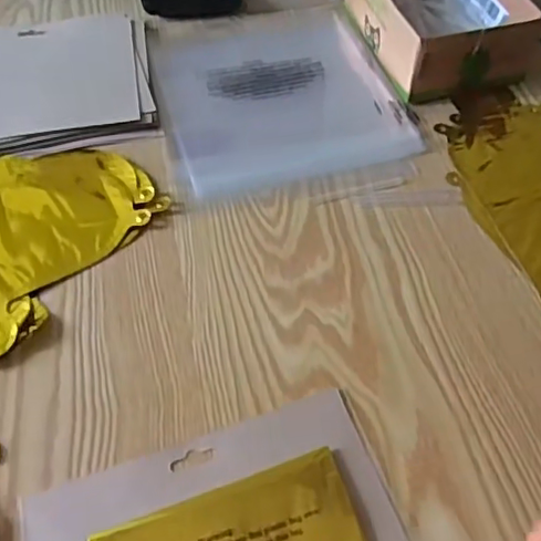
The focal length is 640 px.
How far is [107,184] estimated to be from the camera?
523mm

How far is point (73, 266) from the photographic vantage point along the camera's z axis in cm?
48.0

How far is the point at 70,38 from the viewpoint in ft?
2.169

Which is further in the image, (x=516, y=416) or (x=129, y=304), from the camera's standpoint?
(x=129, y=304)

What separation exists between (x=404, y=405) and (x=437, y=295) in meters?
0.090

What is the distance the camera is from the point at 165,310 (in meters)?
0.455

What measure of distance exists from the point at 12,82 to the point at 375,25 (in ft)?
1.192

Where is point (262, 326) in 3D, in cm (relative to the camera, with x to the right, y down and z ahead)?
(-0.5, 3.8, 44.6)

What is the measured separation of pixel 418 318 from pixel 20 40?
0.489m

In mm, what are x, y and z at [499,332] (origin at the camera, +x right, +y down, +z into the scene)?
(157, 42, 441)

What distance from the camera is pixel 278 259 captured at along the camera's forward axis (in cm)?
48.1

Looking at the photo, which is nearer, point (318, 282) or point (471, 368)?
point (471, 368)

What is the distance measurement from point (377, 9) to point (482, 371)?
1.194ft

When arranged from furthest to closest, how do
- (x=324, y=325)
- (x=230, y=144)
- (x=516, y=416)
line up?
1. (x=230, y=144)
2. (x=324, y=325)
3. (x=516, y=416)

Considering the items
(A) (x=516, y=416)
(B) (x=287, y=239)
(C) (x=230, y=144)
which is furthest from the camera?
(C) (x=230, y=144)

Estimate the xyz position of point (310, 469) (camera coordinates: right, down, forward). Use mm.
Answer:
(23, 114, 378)

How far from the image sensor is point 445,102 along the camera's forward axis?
0.589 meters

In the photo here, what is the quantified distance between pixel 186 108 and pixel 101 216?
0.146m

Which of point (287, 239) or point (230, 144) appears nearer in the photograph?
point (287, 239)

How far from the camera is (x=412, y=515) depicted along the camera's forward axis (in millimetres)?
370

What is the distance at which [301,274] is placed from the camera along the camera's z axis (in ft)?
1.547

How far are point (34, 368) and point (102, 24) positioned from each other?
1.344 feet

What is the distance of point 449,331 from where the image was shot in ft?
1.452
